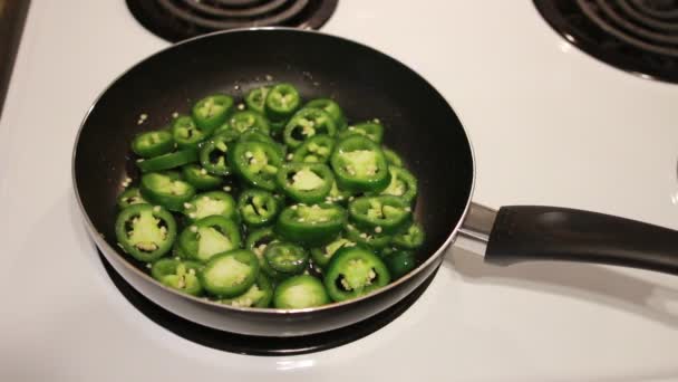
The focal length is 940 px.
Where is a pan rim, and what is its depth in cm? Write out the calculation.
Position in the image: (255, 308)
Edge pixels: (71, 171), (470, 204)
Size in the image = √((470 - 71)² + (204 - 171)²) = 400 px
Actual size ≈ 21.5 cm
Depth = focal length × actual size / size in the image = 940 × 21.5 / 400 = 50.5 cm
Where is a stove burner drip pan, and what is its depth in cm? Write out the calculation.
Position in the image: (257, 342)
Edge pixels: (123, 295), (407, 308)
Size in the image = √((407 - 123)² + (308 - 295)²) = 284 px
Actual size ≈ 16.8 cm
Depth = focal length × actual size / size in the image = 940 × 16.8 / 284 = 55.6 cm
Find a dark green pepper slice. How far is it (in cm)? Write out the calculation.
Position in the image: (311, 223)
Edge pixels: (275, 227), (345, 220)
Size in the image = √((345 - 275)² + (227 - 220)²) = 70 px
Actual size ≈ 4.5 cm
Depth = focal length × actual size / size in the image = 940 × 4.5 / 70 = 60.4 cm
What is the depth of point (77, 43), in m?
0.696
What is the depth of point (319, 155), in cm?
65.7
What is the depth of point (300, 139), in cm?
67.5
